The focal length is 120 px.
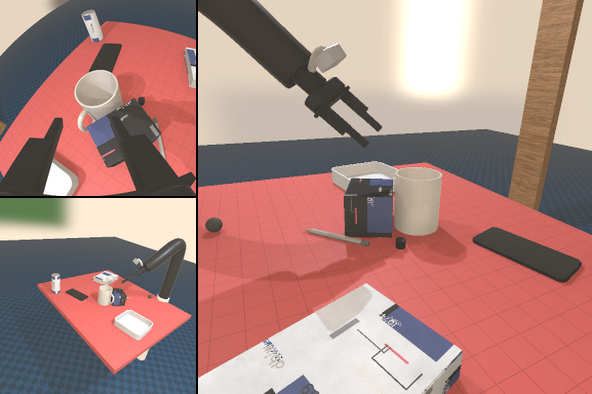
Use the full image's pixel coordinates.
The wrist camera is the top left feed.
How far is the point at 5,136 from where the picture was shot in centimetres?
36.6

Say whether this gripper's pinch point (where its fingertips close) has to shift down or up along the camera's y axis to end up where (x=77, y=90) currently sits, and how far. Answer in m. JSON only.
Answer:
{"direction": "up", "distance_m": 0.041}

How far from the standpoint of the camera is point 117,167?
9.24 inches

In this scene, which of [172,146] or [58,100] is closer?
[172,146]

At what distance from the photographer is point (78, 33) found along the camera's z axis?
1.90 meters

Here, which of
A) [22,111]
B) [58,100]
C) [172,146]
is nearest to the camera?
[172,146]

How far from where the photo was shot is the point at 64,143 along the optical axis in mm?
296

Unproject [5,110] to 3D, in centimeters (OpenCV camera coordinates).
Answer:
(-136.7, 18.8, 147.3)

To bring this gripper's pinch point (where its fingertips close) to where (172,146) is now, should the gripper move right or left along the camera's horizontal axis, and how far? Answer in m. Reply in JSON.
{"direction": "right", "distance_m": 0.175}

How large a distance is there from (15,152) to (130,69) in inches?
18.18

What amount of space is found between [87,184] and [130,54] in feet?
1.31

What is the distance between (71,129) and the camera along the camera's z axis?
31.2 cm

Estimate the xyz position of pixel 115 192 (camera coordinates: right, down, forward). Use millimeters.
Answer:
(38, 199, 207)

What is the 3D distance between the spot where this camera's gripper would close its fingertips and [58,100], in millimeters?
269

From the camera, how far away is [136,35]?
43.7 cm

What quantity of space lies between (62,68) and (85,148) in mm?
317

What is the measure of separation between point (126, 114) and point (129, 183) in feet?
0.49

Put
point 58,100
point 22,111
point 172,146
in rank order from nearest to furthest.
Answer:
point 172,146 → point 58,100 → point 22,111

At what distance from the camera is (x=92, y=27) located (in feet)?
1.37

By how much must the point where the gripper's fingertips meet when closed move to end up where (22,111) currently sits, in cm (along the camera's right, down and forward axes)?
(-26.9, 2.5, 27.1)

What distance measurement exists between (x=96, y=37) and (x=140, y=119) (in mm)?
386

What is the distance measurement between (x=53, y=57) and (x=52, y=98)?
156.6 cm

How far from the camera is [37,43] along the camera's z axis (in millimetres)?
2267

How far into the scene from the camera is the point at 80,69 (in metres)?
0.42

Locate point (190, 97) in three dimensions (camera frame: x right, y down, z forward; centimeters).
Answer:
(24.1, -0.2, 26.0)
